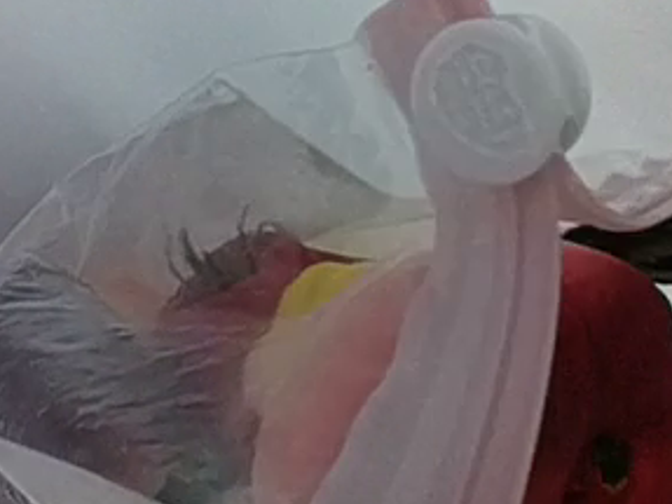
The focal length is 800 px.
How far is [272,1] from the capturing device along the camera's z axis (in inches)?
15.62

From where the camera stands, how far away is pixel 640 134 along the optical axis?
0.45 meters

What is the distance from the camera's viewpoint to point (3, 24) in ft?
1.17

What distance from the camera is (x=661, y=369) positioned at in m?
0.11

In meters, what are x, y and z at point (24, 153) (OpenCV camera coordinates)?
(-0.144, -0.044, 0.349)

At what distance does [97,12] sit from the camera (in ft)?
1.21

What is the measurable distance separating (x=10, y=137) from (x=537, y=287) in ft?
1.04

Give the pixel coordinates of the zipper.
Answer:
[462, 350]

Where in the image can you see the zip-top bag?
(64, 418)

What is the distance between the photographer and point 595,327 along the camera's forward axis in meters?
0.11

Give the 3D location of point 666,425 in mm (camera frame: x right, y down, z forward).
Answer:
(48, 26, 108)

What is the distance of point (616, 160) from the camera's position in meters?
0.44

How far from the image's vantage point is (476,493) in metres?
0.08
